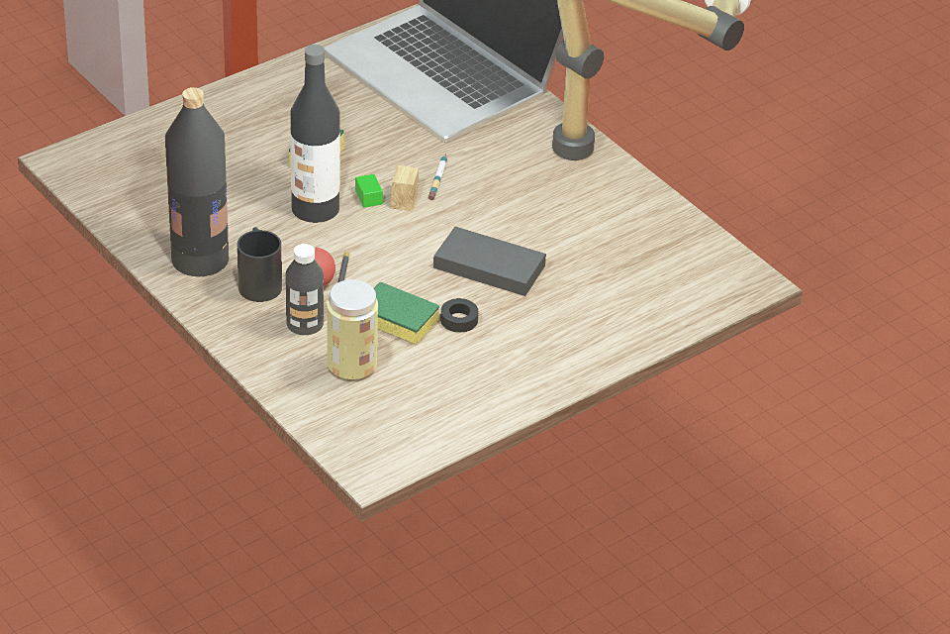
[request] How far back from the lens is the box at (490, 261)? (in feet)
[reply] 12.8 ft
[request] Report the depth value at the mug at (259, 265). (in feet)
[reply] 12.4 ft
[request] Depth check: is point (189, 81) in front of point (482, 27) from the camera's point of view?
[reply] nope
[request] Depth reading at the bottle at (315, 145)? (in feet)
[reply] 12.8 ft
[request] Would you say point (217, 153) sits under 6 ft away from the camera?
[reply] nope
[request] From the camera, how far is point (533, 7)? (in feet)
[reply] 13.9 ft
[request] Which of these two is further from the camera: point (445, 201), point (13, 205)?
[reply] point (13, 205)
